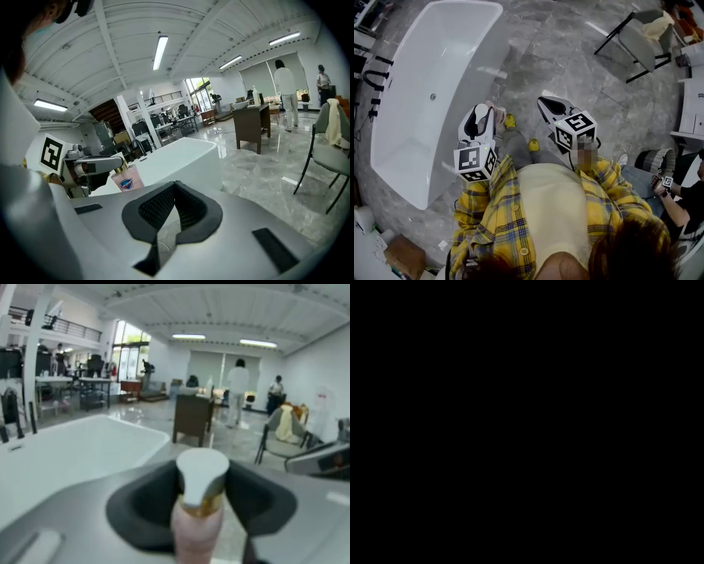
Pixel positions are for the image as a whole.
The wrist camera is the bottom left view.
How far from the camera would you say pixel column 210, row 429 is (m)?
2.46 m.
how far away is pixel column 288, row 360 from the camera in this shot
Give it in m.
3.10 m.
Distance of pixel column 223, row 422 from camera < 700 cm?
Yes.
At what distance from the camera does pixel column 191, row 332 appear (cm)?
347 cm.
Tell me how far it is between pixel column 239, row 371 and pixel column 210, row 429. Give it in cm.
147 cm.
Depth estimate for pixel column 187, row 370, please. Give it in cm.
494 cm.
